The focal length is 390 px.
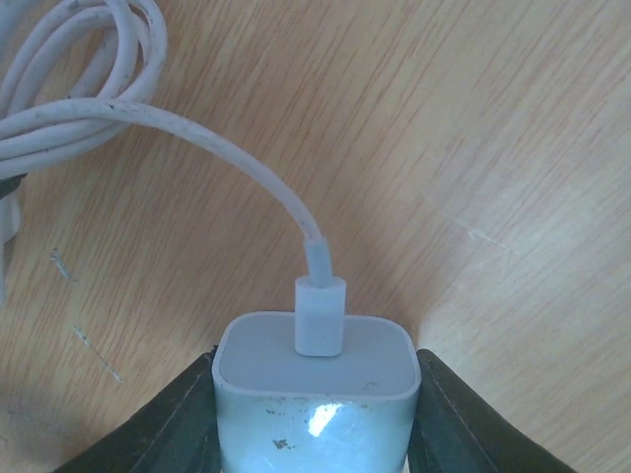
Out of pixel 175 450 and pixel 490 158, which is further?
pixel 490 158

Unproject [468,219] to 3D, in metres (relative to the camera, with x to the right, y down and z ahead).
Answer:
(0.034, -0.004, 0.087)

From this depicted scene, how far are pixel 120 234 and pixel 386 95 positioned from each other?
0.225ft

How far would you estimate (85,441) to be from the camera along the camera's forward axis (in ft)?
0.394

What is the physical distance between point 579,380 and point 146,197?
119 millimetres

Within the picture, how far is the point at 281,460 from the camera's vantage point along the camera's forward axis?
75 millimetres

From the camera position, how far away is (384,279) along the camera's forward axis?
0.094 metres

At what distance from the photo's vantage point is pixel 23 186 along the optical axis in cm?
8.9

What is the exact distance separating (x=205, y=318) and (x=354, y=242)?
1.71 inches

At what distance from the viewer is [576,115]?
0.255 ft

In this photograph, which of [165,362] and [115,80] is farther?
[165,362]

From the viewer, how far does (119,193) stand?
8.9 centimetres

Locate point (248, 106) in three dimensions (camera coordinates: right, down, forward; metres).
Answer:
(-0.014, -0.027, 0.080)

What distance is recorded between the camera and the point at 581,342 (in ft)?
0.321

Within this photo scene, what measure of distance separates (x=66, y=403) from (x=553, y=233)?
5.49 inches

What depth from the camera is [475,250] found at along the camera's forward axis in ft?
0.295

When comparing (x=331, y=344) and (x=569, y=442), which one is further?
(x=569, y=442)

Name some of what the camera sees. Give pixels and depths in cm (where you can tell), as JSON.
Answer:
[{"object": "white cable", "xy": [198, 138]}, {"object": "plug", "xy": [315, 397], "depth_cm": 7.3}]
